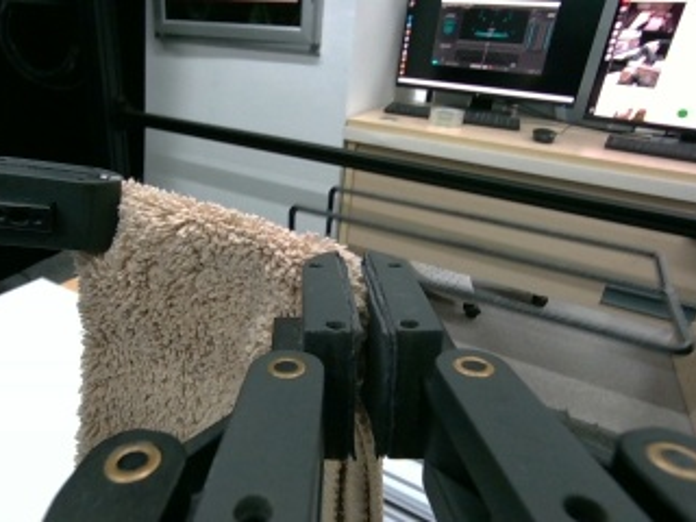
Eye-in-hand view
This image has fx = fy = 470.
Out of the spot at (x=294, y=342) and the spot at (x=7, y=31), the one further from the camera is the spot at (x=7, y=31).
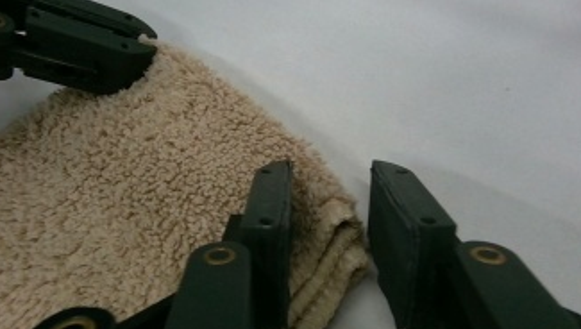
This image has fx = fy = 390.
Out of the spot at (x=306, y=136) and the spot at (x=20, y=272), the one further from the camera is the spot at (x=306, y=136).
